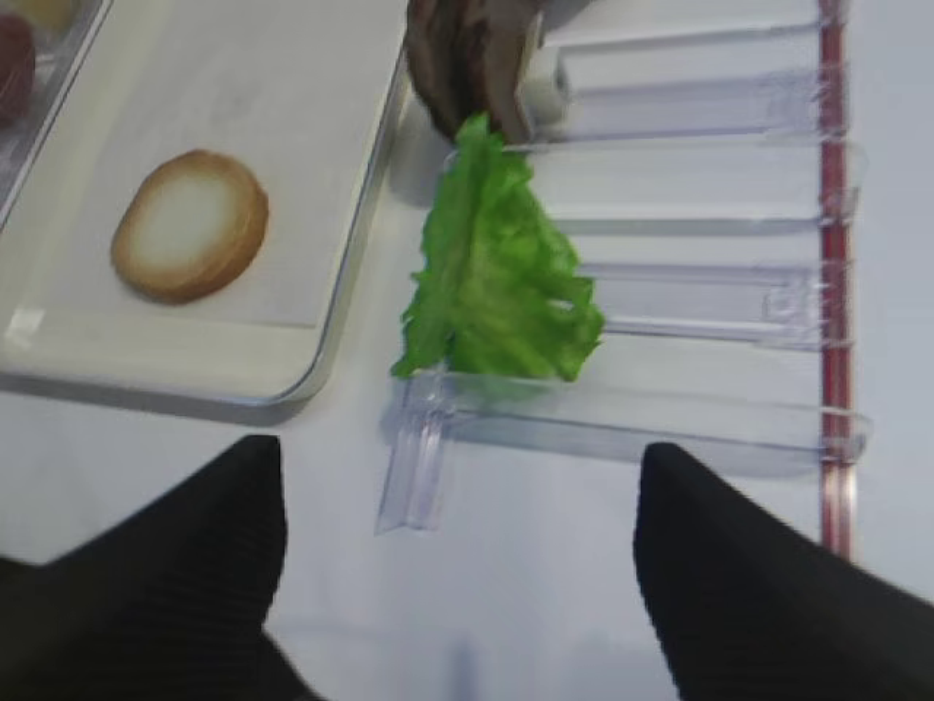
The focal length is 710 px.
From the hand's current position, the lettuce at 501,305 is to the right.
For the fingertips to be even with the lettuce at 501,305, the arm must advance 16.6 cm.
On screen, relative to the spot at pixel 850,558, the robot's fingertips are higher.
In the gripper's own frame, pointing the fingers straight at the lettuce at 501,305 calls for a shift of 1.4 cm right and 2.9 cm down.
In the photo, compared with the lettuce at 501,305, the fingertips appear lower.
